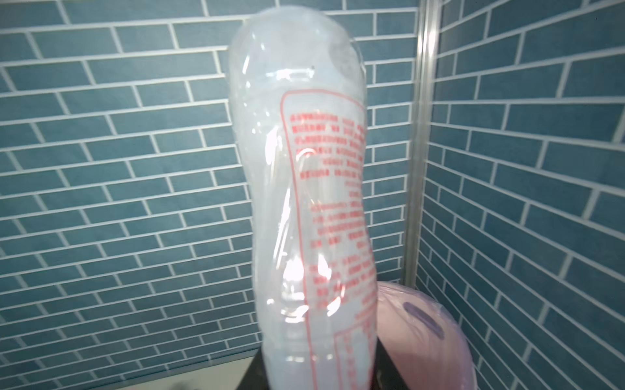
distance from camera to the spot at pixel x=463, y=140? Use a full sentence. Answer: In camera coordinates, the spot at pixel x=463, y=140 has a depth of 0.447 m.
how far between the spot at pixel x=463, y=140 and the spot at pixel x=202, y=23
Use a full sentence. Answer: As the crow flies, the spot at pixel x=463, y=140 to the spot at pixel x=202, y=23 is 0.536 m.
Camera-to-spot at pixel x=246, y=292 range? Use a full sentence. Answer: The estimated depth of the spot at pixel x=246, y=292 from the camera is 0.630 m.
